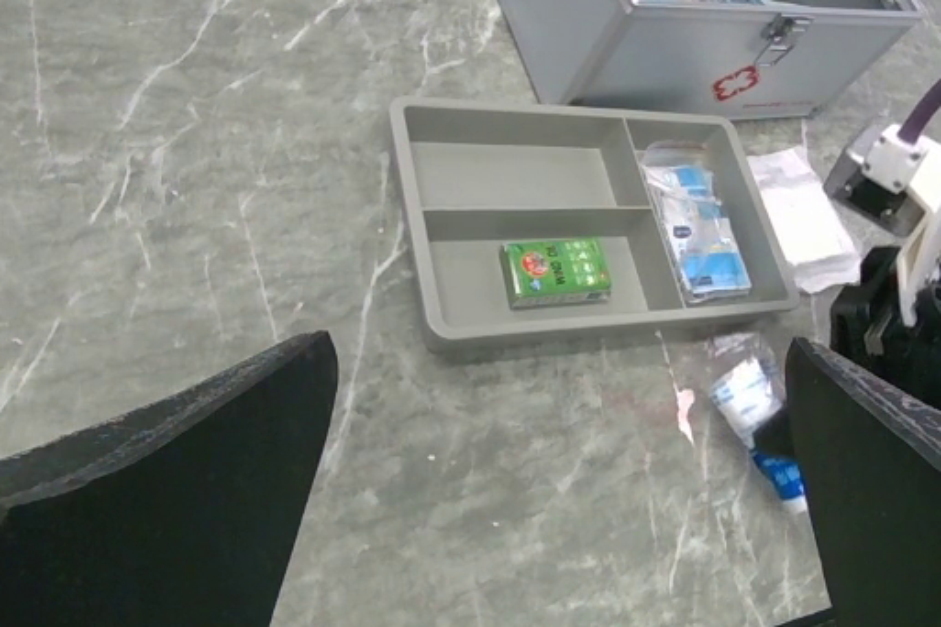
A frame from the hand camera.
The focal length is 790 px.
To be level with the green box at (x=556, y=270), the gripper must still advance 19.2 cm.
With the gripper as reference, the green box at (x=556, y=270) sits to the left.
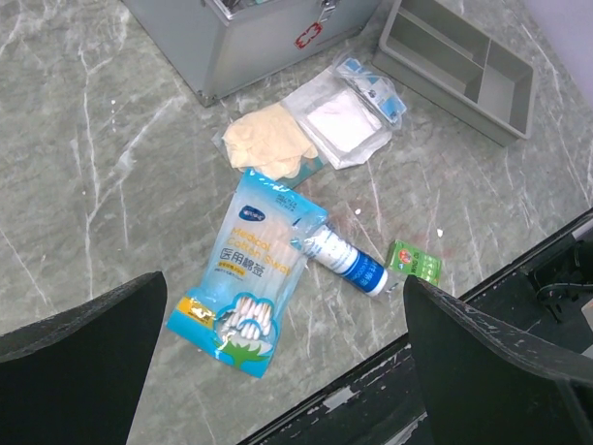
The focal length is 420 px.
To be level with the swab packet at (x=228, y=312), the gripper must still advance 8.9 cm.
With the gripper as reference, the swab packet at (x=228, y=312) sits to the left.
